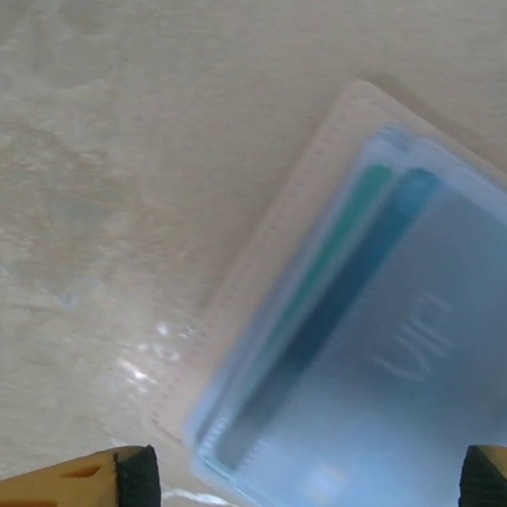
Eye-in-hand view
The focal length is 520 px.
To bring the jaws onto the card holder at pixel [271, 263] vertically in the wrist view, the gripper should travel 0.7 in up.
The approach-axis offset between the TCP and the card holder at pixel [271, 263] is 2.1 in.
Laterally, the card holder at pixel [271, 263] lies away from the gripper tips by 0.4 in left.
